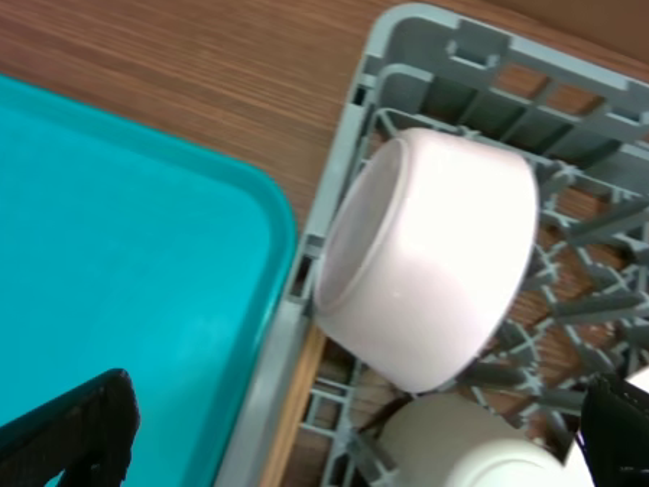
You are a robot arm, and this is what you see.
Lining up the fingers on the grey rack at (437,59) means moving them 43 millimetres to the right and 46 millimetres up.
The white cup at (427,250) is at a depth of 163 millimetres.
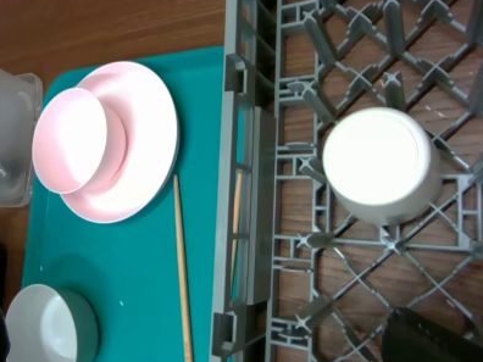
The pale pink plate at (129,90) is at a depth of 457 millimetres.
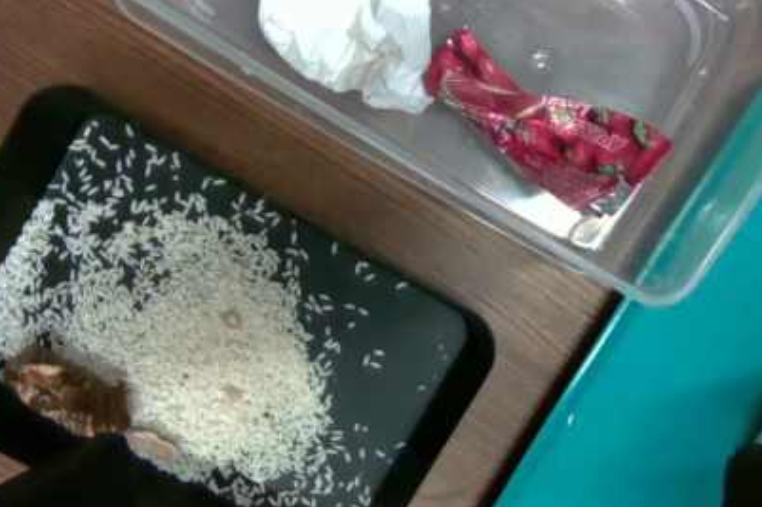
The black tray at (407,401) is at a depth of 366 millimetres.
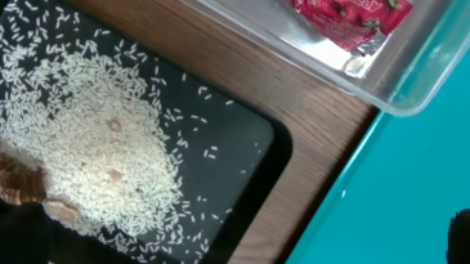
The red wrapper is at a depth of 308 millimetres.
